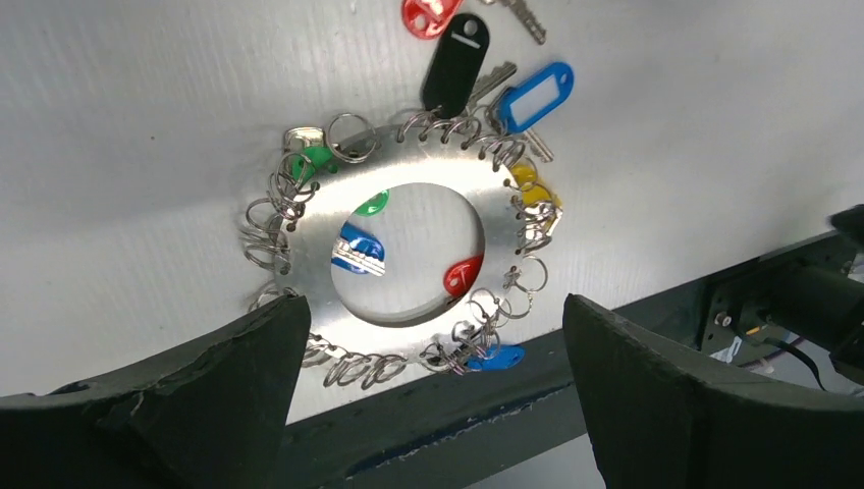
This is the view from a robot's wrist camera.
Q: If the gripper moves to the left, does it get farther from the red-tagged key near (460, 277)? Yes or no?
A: yes
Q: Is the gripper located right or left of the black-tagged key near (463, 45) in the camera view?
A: left
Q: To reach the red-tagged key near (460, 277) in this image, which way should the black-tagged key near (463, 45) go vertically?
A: down
